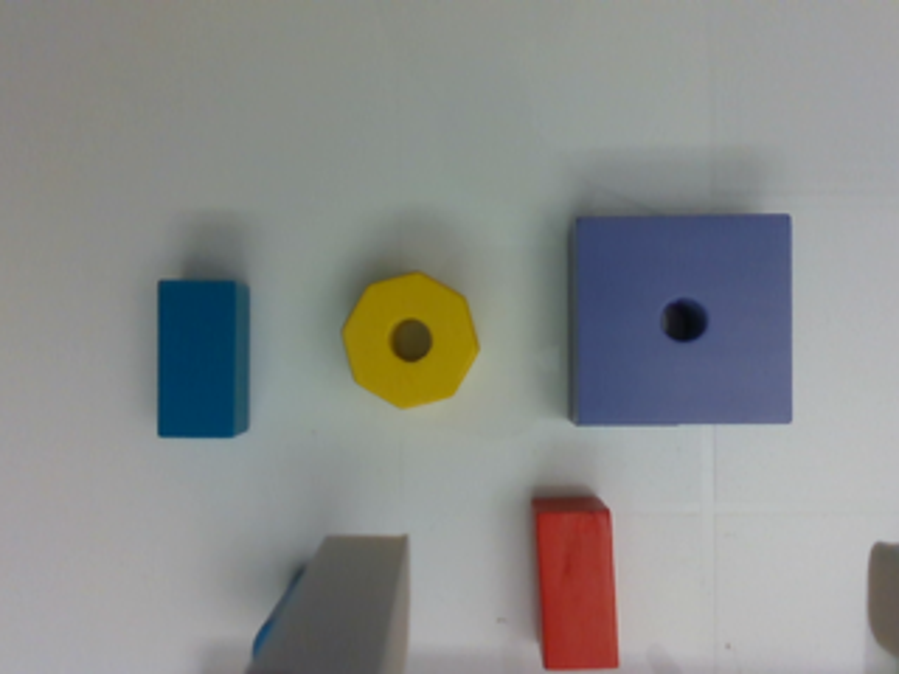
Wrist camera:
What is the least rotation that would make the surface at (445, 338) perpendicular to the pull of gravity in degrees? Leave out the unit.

2

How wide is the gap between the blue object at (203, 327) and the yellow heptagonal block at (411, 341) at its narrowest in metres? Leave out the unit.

0.041

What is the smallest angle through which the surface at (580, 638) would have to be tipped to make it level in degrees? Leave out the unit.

1

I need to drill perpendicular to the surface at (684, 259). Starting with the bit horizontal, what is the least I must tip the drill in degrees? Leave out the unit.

88

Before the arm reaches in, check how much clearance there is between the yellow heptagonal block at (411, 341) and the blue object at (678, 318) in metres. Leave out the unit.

0.037

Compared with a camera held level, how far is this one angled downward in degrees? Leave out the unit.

89

